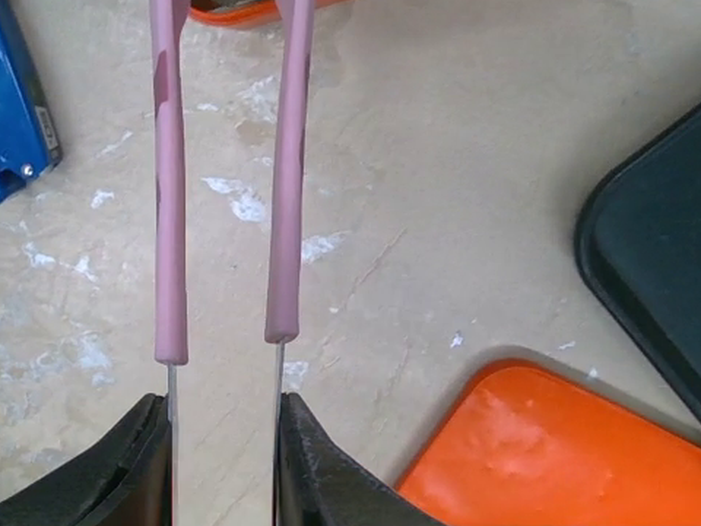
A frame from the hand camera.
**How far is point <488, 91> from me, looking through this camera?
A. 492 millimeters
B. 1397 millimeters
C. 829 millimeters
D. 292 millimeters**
D.

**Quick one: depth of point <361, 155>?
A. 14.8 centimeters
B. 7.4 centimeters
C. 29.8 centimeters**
C.

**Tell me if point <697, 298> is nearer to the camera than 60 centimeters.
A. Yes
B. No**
A.

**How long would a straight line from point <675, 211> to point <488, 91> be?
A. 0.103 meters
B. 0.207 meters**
A.

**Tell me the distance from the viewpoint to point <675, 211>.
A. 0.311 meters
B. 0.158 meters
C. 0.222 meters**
A.

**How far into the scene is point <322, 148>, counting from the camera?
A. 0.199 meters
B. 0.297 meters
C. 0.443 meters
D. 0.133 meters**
B.

